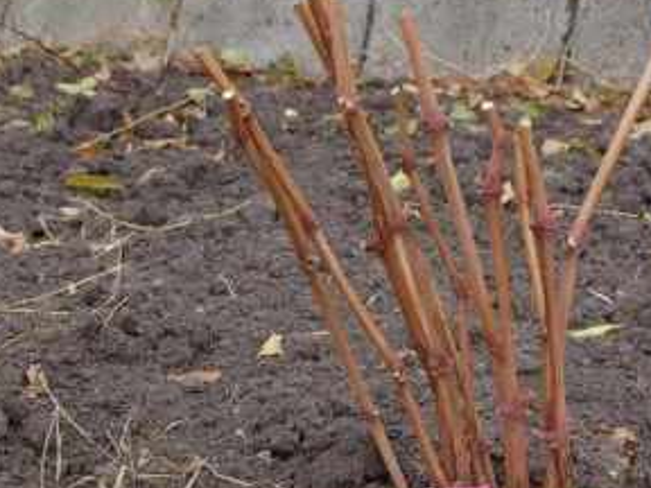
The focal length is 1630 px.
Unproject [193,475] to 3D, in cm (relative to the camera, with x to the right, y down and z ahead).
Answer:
(-20, 35, 251)

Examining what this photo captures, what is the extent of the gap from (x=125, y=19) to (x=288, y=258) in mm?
1881

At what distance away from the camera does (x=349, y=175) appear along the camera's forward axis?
3746 millimetres

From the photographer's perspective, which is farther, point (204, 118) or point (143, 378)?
point (204, 118)

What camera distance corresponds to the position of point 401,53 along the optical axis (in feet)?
15.5

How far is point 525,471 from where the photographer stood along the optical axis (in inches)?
90.4

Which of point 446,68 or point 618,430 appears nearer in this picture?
point 618,430

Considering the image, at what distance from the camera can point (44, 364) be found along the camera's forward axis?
9.37 feet

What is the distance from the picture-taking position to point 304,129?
13.3ft

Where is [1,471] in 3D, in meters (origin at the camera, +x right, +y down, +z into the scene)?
(-0.50, 0.35, 2.57)

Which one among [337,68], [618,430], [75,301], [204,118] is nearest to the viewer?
[337,68]

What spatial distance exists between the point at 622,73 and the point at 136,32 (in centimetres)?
145

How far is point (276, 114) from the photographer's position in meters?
4.19

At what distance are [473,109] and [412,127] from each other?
0.87ft

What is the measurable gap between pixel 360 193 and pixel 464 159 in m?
0.33

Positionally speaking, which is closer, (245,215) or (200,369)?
(200,369)

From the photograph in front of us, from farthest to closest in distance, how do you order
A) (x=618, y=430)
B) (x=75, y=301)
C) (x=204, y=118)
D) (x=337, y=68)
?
(x=204, y=118)
(x=75, y=301)
(x=618, y=430)
(x=337, y=68)

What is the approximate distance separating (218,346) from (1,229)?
82 cm

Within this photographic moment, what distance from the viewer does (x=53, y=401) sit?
2721mm

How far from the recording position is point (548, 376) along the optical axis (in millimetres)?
2179

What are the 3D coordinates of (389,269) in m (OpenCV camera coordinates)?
(0.08, 0.03, 2.14)

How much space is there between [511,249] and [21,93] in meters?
1.59

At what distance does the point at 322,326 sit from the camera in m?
2.98
